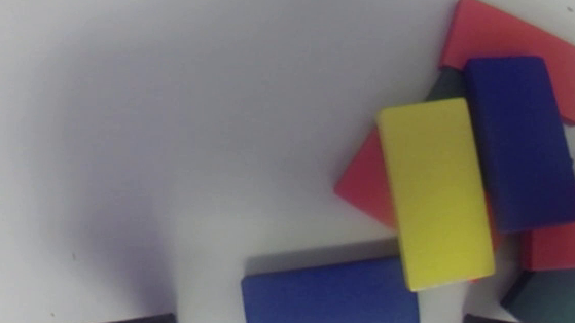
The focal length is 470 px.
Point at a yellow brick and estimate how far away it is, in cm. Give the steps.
Location: (428, 143)
Endpoints: (421, 103), (452, 282)
Size in pixels = √((452 − 421)² + (282 − 103)²) = 182 px
True size ≈ 4.2 cm
Depth = focal length × true size / size in pixels = 470 × 4.2 / 182 = 10.8 cm
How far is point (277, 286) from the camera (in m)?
0.110
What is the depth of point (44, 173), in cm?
11.4
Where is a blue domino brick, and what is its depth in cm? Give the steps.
Location: (331, 308)
Endpoints: (246, 319), (417, 297)
Size in pixels = √((417 − 246)² + (319 − 297)²) = 172 px
True size ≈ 4.1 cm
Depth = focal length × true size / size in pixels = 470 × 4.1 / 172 = 11.2 cm
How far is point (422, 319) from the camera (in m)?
0.117
